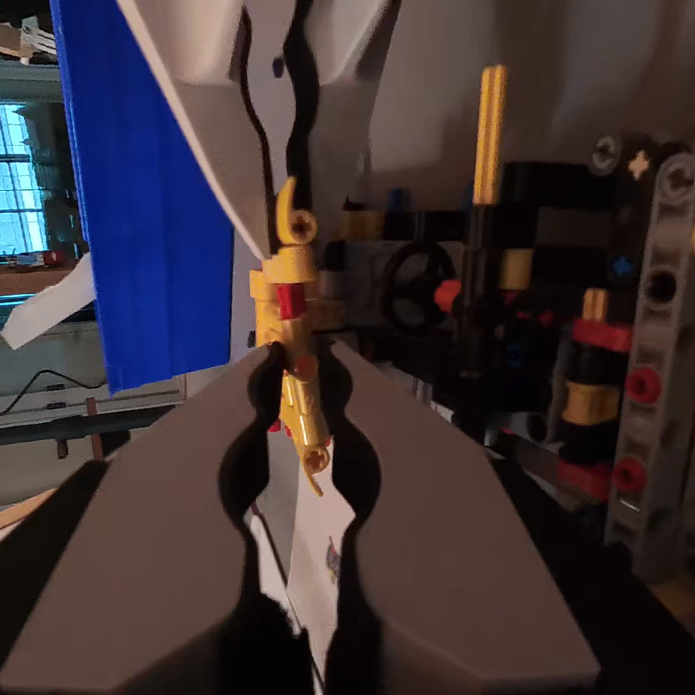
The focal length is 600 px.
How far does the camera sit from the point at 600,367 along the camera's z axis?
0.110 m

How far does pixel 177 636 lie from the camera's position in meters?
0.064

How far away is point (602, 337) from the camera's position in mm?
107

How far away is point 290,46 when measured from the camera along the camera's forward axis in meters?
0.147

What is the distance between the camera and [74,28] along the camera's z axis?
330 mm

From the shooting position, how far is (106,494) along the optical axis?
0.277ft

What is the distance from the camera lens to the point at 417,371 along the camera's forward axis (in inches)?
5.80

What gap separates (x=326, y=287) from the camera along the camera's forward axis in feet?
0.550

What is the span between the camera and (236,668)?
6.8cm
